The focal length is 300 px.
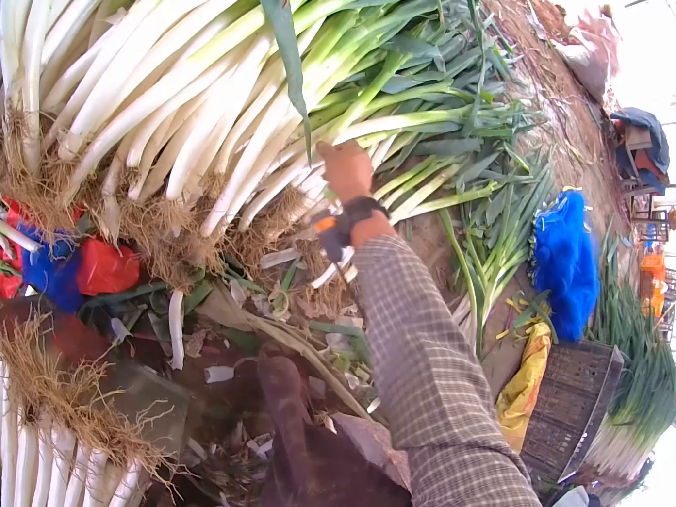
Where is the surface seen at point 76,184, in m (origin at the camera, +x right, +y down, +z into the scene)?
(-0.283, -0.081, 0.226)

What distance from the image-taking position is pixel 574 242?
28.95 inches

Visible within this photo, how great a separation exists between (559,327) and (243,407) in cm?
99.2

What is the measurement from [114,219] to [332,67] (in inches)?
14.98

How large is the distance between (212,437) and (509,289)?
0.86m

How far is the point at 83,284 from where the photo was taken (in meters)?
0.35

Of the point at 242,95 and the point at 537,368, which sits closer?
the point at 242,95

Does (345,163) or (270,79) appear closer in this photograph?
(270,79)

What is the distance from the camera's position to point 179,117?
29.7cm

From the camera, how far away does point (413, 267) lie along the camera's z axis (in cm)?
31.3

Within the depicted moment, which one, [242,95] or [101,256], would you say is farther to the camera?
[101,256]

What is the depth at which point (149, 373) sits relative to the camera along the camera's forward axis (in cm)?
32.8

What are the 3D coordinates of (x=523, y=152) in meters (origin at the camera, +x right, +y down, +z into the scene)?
(0.602, -0.329, 0.792)

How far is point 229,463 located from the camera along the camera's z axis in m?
0.51

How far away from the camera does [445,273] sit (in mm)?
665

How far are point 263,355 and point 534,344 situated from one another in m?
0.77

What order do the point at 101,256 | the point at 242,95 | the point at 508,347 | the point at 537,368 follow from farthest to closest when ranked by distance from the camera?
the point at 508,347, the point at 537,368, the point at 101,256, the point at 242,95

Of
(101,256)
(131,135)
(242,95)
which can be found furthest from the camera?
(101,256)

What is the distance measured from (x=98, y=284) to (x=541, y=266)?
3.488 ft

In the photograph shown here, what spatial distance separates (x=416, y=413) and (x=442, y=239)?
1.737 feet

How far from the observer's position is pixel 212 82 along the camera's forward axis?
0.918ft

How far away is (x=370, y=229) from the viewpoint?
0.37 m

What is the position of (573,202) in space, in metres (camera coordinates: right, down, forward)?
(0.853, -0.193, 0.817)
